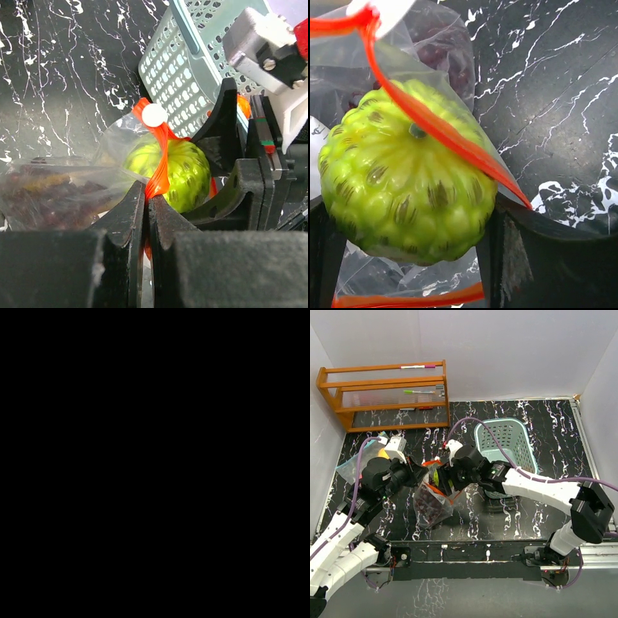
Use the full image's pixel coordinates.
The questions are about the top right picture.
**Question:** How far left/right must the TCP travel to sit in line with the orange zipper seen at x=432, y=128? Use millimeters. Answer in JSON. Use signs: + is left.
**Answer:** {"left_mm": -10}

